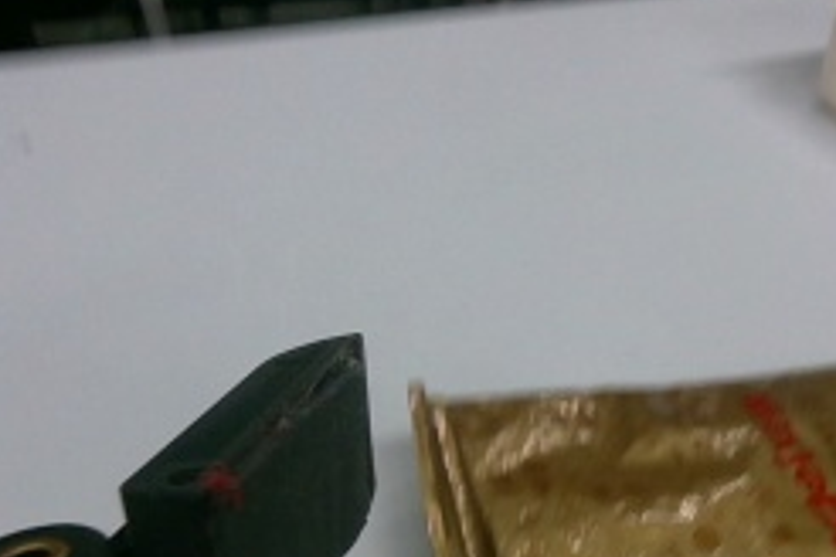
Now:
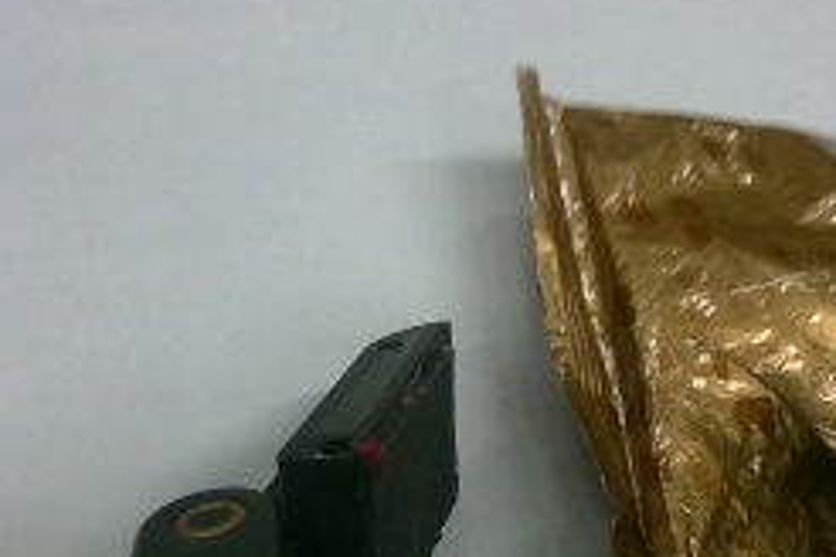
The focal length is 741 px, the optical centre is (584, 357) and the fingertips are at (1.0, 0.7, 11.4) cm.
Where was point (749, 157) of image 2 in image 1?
[584, 419]
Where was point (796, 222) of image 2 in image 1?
[616, 465]
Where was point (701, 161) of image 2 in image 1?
[548, 427]
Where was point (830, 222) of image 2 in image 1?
[641, 461]
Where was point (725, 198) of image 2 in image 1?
[564, 455]
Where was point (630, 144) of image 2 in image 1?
[495, 423]
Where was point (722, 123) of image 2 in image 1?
[564, 394]
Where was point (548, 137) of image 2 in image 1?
[434, 428]
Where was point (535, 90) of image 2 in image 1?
[422, 396]
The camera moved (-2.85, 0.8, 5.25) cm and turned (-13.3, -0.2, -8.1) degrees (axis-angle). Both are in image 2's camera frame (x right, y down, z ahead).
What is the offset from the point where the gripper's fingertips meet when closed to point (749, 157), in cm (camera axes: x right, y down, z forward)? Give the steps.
In image 1: (584, 419)
Lens distortion: small
With the camera's turn undone = (584, 419) rotated by (13.3, 0.2, 8.1) degrees = (590, 246)
Shift in x = 590 − 749 = -159 px
Pixels from centre = 590 − 584 = 6 px
Depth = (focal length × move right − pixels from centre × move ahead) / shift = (741 × (-2.85) − 6 × 5.25) / (-159) = (-2111.85 − 31.5) / (-159) = -2143.35 / (-159) = 13.5 cm
Right of the camera = (x − centre x) × depth / focal length = (749 − 584) × 13.5 / 741 = 3.0 cm
Down from the camera = (y − centre y) × depth / focal length = (157 − 357) × 13.5 / 741 = -3.6 cm
From the fingertips = (right, down, depth) − fingertips = (3.0, -3.6, 13.5) − (1.0, 0.7, 11.4) = (2.0, -4.3, 2.1) cm
Between the fingers? no
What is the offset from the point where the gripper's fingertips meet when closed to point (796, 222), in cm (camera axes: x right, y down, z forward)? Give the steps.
In image 1: (616, 465)
Lens distortion: small
With the camera's turn undone = (616, 465) rotated by (13.3, 0.2, 8.1) degrees = (615, 296)
Shift in x = 615 − 796 = -181 px
Pixels from centre = 615 − 584 = 31 px
Depth = (focal length × move right − pixels from centre × move ahead) / shift = (741 × (-2.85) − 31 × 5.25) / (-181) = (-2111.85 − 162.75) / (-181) = -2274.6 / (-181) = 12.6 cm
Right of the camera = (x − centre x) × depth / focal length = (796 − 584) × 12.6 / 741 = 3.6 cm
Down from the camera = (y − centre y) × depth / focal length = (222 − 357) × 12.6 / 741 = -2.3 cm
From the fingertips = (right, down, depth) − fingertips = (3.6, -2.3, 12.6) − (1.0, 0.7, 11.4) = (2.6, -3.0, 1.2) cm
Between the fingers? no
